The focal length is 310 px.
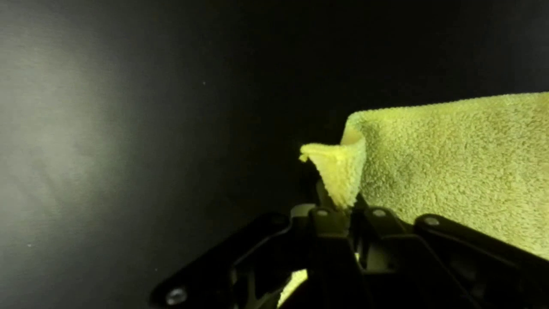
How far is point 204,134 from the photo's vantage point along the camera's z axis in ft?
0.543

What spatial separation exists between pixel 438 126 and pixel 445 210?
4.7 cm

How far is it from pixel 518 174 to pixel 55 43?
24.8 cm

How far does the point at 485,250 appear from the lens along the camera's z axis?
0.338 ft

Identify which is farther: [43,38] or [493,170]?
[493,170]

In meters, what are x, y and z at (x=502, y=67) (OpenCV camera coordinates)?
(0.120, -0.047, 0.167)

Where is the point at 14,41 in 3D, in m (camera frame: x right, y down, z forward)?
(-0.121, -0.053, 0.146)

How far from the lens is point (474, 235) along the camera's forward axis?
0.112 m

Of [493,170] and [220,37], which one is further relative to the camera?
[493,170]

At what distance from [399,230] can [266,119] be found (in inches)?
3.37

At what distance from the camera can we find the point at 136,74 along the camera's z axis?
0.506 ft

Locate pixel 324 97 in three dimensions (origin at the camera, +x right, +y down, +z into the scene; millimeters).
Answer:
(25, -30, 164)

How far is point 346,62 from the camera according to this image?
0.524ft

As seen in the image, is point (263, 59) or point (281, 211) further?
point (281, 211)

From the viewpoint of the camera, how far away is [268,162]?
0.567ft

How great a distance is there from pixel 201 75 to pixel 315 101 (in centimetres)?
5.9

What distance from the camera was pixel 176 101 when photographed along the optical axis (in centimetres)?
15.9

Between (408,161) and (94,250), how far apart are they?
0.603 ft

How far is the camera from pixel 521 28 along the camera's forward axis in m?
0.162

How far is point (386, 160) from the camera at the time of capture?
6.73 inches

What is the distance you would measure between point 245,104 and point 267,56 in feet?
0.086
